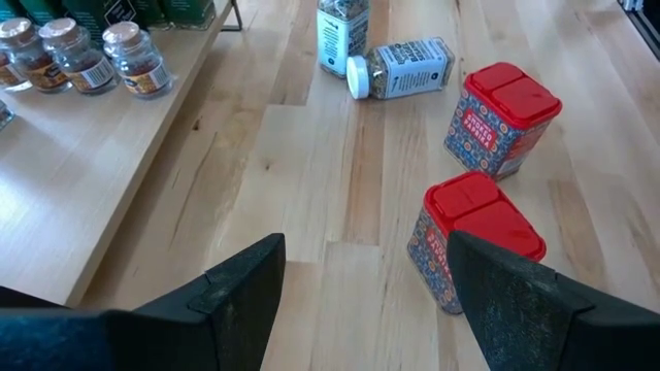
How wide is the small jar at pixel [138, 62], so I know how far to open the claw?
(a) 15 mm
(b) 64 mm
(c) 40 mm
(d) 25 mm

c

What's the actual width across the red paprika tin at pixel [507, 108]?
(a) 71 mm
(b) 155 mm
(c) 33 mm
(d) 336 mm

a

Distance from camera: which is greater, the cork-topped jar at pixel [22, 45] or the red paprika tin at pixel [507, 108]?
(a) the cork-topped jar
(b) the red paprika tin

a

